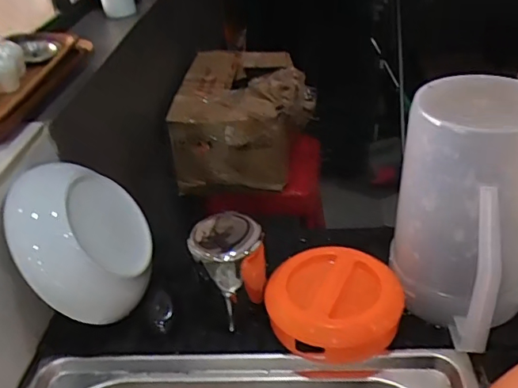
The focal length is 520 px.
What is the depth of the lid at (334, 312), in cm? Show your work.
Endpoints: (264, 302), (405, 302)
Actual size ≈ 16.3 cm
Size in the image = 405 - 264 = 141 px
Depth = focal length · actual size / size in the image = 520 · 16.3 / 141 = 60.1 cm
